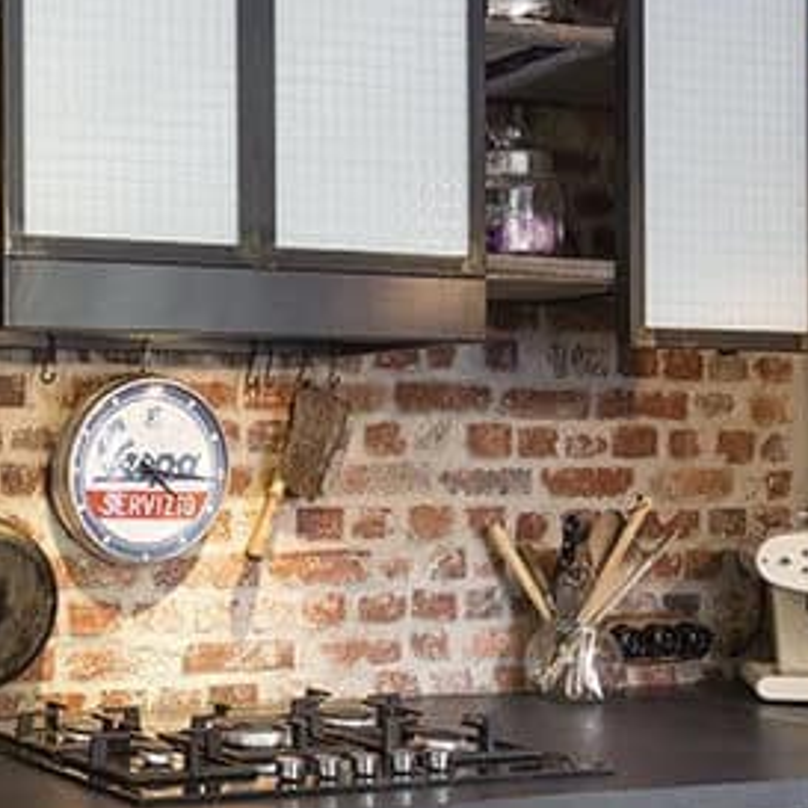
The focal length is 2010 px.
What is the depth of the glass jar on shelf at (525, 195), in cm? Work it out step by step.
Opposite edges: (515, 133), (515, 257)
Actual span ≈ 20.0 cm
Span in the image = 257 - 133 = 124 px
Depth = focal length · actual span / span in the image = 2010 · 20.0 / 124 = 324.2 cm
